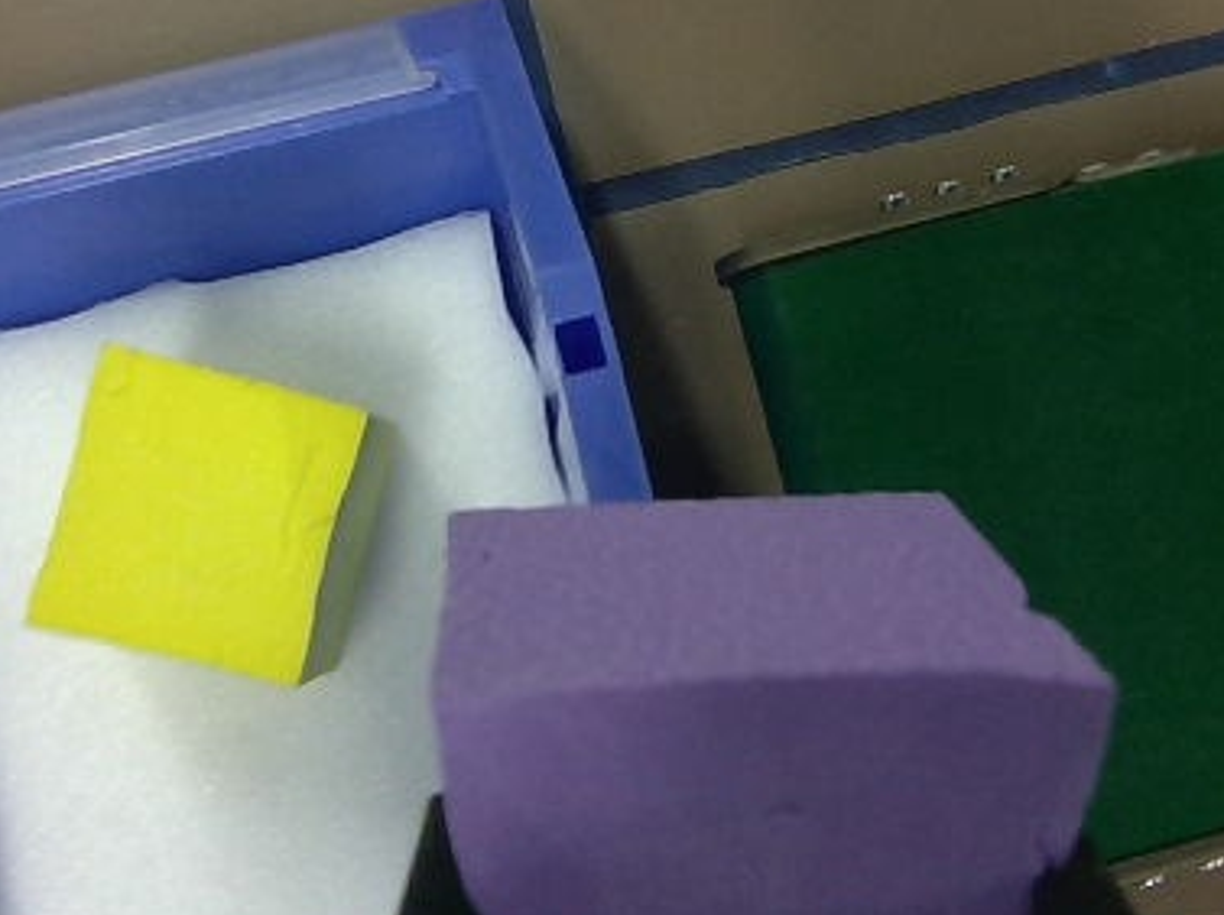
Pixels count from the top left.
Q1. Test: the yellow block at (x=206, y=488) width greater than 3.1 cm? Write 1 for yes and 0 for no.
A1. 1

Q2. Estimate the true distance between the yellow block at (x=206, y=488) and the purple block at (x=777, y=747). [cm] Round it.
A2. Around 21 cm.

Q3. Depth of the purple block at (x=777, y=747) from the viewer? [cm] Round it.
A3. I'd say 14 cm.

